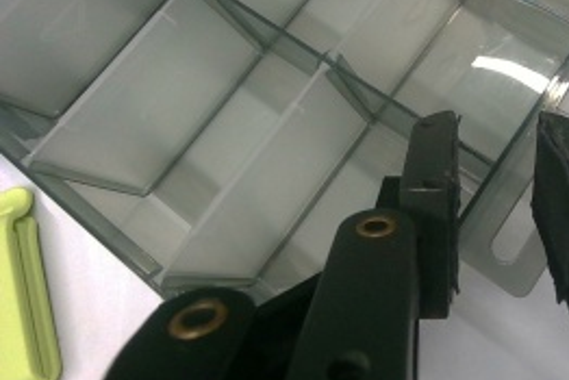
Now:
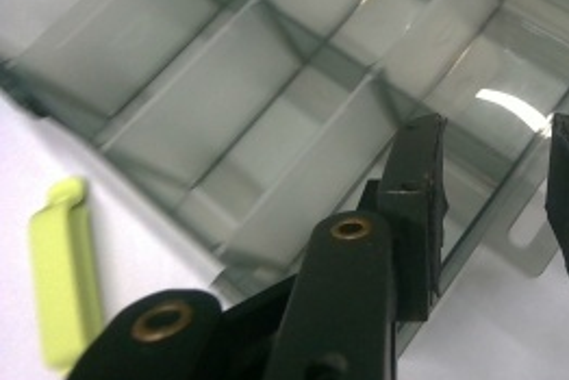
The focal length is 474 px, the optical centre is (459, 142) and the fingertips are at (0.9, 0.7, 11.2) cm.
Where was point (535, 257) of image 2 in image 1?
[519, 279]
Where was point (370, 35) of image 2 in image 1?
[337, 14]
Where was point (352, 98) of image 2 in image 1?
[309, 89]
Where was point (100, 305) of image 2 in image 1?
[54, 328]
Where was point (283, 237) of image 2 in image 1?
[242, 250]
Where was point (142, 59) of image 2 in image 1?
[85, 50]
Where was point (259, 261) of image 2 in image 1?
[219, 276]
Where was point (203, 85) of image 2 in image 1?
[142, 80]
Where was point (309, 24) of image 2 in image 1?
[257, 6]
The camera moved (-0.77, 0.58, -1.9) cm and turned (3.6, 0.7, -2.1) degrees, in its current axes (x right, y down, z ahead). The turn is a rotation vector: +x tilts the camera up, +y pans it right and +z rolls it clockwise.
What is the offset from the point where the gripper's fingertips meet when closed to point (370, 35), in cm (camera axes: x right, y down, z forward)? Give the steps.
In image 1: (337, 14)
Lens distortion: small
Corrected for the turn = (337, 14) rotated by (-3.6, -0.7, 2.1) degrees = (337, 41)
Disparity in x = 337 - 370 = -33 px
Pixels from centre = 337 - 459 = -122 px
Depth = (focal length * move right - pixels from centre * move ahead) / disparity = (474 * (-0.77) - (-122) * (-1.9)) / (-33) = (-364.98 - 231.8) / (-33) = -596.78 / (-33) = 18.1 cm
Right of the camera = (x - centre x) * depth / focal length = (370 - 459) * 18.1 / 474 = -3.4 cm
Down from the camera = (y - centre y) * depth / focal length = (35 - 142) * 18.1 / 474 = -4.1 cm
From the fingertips = (right, down, depth) - fingertips = (-3.4, -4.1, 18.1) - (0.9, 0.7, 11.2) = (-4.3, -4.8, 6.9) cm
Between the fingers? no
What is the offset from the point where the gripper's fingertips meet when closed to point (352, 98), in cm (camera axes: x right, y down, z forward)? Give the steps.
In image 1: (309, 89)
Lens distortion: small
Corrected for the turn = (309, 89) rotated by (-3.6, -0.7, 2.1) degrees = (305, 113)
Disparity in x = 305 - 352 = -47 px
Pixels from centre = 305 - 459 = -154 px
Depth = (focal length * move right - pixels from centre * move ahead) / disparity = (474 * (-0.77) - (-154) * (-1.9)) / (-47) = (-364.98 - 292.6) / (-47) = -657.58 / (-47) = 14.0 cm
Right of the camera = (x - centre x) * depth / focal length = (352 - 459) * 14.0 / 474 = -3.2 cm
Down from the camera = (y - centre y) * depth / focal length = (98 - 142) * 14.0 / 474 = -1.3 cm
From the fingertips = (right, down, depth) - fingertips = (-3.2, -1.3, 14.0) - (0.9, 0.7, 11.2) = (-4.1, -2.0, 2.8) cm
Between the fingers? no
